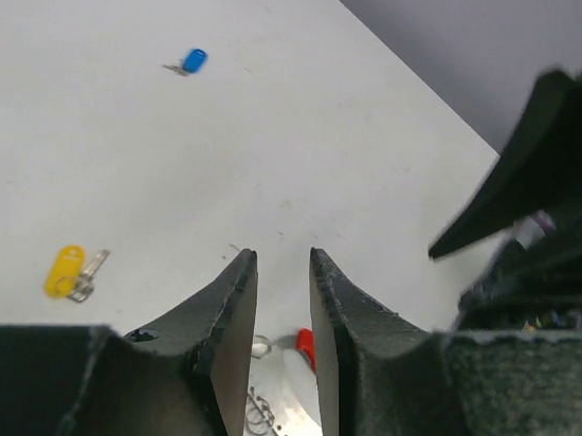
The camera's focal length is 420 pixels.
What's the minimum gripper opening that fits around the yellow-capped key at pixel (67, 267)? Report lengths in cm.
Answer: 2.2 cm
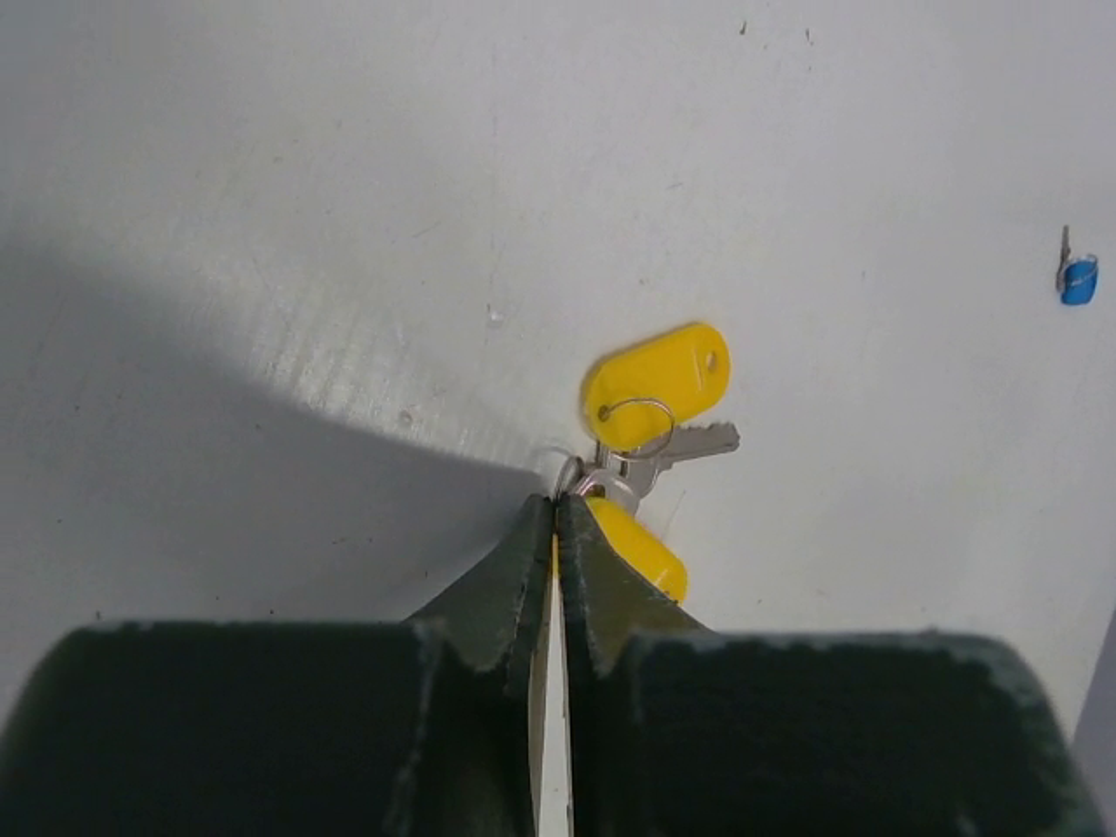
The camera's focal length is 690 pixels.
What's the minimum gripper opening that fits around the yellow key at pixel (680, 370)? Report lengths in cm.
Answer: 2.1 cm
